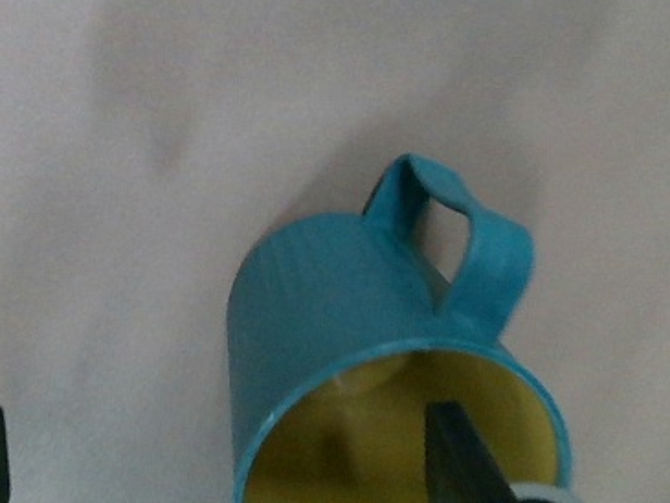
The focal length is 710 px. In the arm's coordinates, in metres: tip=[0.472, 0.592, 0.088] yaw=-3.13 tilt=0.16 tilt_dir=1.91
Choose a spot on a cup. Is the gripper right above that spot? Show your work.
Cup: pixel (353, 335)
Where the gripper would land: (218, 412)
Error right in the image: about 0.029 m
Error up in the image: about 0.023 m
Image right, in the arm's axes = (cos(yaw), sin(yaw)) = (cos(-3.13), sin(-3.13)) = (-1.000, -0.012)
Image up, in the arm's axes = (-sin(yaw), cos(yaw)) = (0.012, -1.000)
Move = error right * image right + error up * image up = 0.029 * (-1.000, -0.012) + 0.023 * (0.012, -1.000) = (-0.029, -0.023) m
New position = tip + move = (0.472, 0.592) + (-0.029, -0.023) = (0.443, 0.569) m
Length of the move = sqrt((-0.029)^2 + (-0.023)^2) = 0.037 m
Lined up (within 0.02 m)? 0.037 >= 0.02, so no
